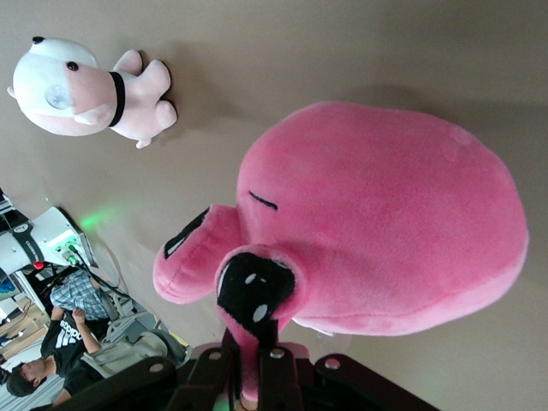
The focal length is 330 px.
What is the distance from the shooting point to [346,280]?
166 mm

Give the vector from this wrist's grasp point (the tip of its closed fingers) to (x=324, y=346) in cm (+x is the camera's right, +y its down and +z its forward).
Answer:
(9.3, 17.8, 39.9)

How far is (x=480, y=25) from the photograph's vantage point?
24.3 centimetres

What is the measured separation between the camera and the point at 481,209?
169 millimetres

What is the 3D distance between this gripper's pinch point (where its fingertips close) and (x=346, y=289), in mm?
50

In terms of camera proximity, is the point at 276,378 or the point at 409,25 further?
the point at 409,25

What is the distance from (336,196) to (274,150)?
4.9 cm

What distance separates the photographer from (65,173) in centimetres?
90.3

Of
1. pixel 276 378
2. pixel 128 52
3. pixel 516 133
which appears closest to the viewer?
pixel 276 378

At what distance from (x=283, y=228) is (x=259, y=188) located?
0.028 meters

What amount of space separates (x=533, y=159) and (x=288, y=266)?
0.250 metres

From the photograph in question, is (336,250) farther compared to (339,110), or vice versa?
(339,110)

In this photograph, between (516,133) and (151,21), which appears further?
(151,21)

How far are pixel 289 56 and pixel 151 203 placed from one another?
46.0cm

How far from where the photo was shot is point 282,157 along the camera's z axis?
0.191m

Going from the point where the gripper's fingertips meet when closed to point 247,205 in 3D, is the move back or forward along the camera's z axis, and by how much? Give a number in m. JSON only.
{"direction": "forward", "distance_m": 0.025}

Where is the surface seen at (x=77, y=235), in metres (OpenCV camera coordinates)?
(-0.638, 0.090, 1.056)

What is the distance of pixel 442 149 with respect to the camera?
184 millimetres

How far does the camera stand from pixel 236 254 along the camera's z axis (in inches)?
5.36

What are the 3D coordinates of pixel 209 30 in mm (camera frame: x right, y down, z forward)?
(-79, -209, 389)

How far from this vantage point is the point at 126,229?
2.753ft

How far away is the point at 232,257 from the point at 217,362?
0.040m

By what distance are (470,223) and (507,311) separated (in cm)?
24.5

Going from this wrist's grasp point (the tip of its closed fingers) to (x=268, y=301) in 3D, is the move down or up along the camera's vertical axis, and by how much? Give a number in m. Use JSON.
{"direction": "up", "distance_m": 0.024}

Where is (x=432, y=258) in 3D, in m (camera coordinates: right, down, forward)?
(0.077, 0.025, 0.163)

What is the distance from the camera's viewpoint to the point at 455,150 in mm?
185

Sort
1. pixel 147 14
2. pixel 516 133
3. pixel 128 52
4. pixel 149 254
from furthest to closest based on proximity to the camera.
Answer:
pixel 149 254
pixel 128 52
pixel 147 14
pixel 516 133
